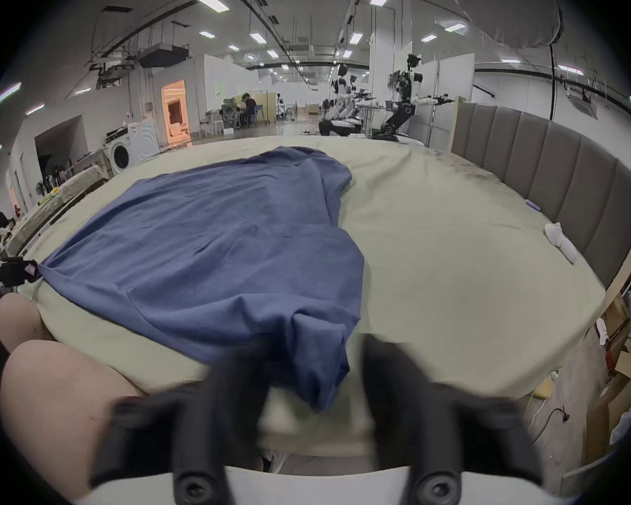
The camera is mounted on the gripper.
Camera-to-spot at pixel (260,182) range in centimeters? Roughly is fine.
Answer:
~34 cm
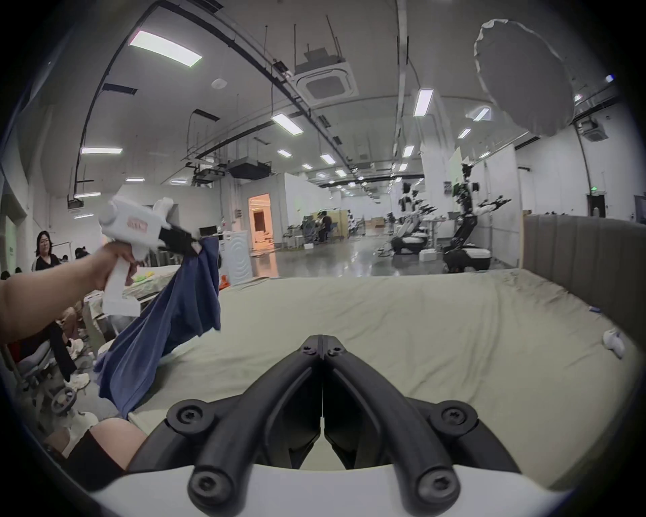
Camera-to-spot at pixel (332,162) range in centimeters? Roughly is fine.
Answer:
~794 cm
